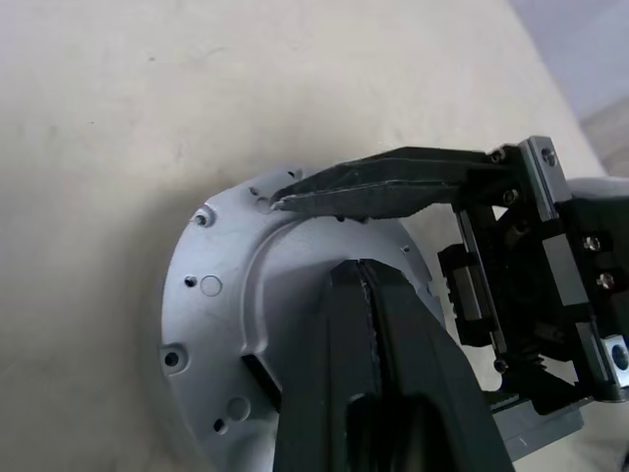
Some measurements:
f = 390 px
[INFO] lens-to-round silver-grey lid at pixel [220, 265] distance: 0.098 m
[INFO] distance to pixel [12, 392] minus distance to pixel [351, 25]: -0.141 m
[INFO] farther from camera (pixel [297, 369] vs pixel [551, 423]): pixel [551, 423]
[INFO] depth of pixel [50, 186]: 0.106 m
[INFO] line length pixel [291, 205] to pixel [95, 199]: 0.057 m
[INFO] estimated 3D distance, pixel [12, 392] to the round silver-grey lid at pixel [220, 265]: 0.056 m
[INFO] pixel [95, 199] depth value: 0.111 m
